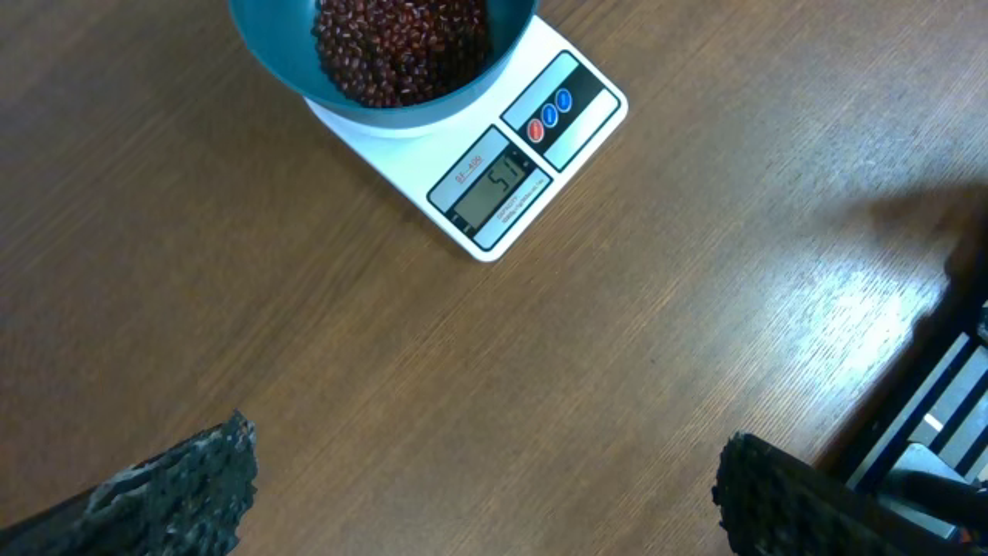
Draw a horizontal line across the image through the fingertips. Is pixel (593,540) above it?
no

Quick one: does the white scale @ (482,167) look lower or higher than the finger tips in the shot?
higher

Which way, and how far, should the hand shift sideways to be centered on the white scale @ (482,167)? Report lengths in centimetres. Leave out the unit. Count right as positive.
-0.8

